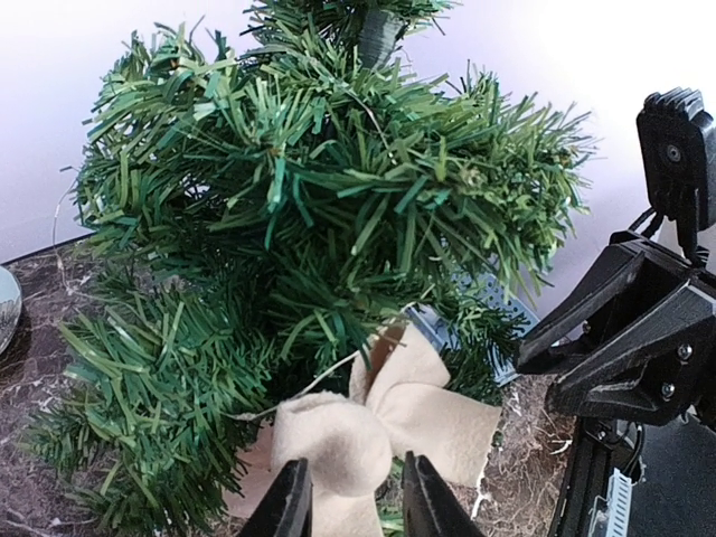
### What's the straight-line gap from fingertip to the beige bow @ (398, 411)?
Looks like 2.6 inches.

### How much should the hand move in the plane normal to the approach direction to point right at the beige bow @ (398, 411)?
Move the gripper 0.7 inches to the right and 1.2 inches down.

